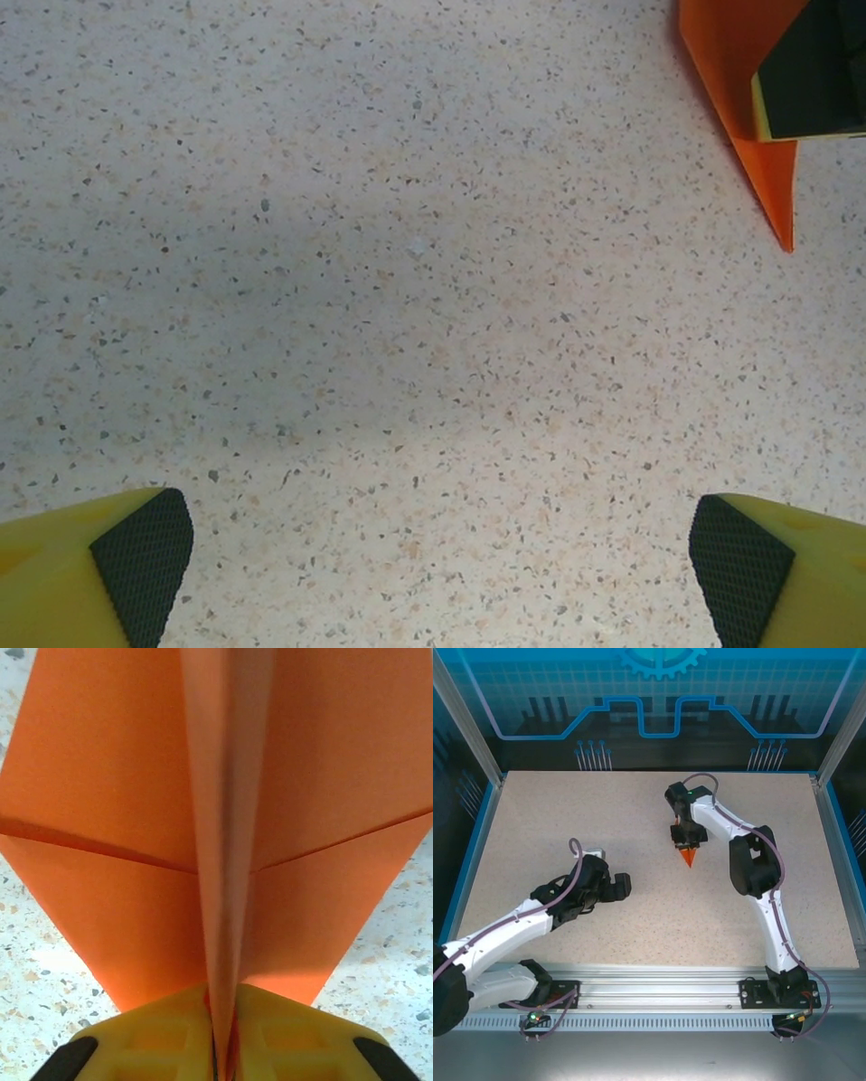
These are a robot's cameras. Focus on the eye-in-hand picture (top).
The z-distance from the camera to the plane seen at (731,95) is 28.4 centimetres.
Relative to the camera, the spot at (332,138) is deeper than the spot at (151,440) by 4.4 centimetres.
The estimated depth of the spot at (142,509) from the camera is 8.0 centimetres.
The plane seen at (731,95) lies at a distance from the spot at (59,550) of about 34.0 centimetres.
Of the spot at (515,252) and the spot at (59,550), the shallower in depth is the spot at (59,550).
Seen from the camera, the spot at (808,615) lies at a depth of 6.5 centimetres.
From the spot at (151,440) to the spot at (332,138) it is 14.0 centimetres.
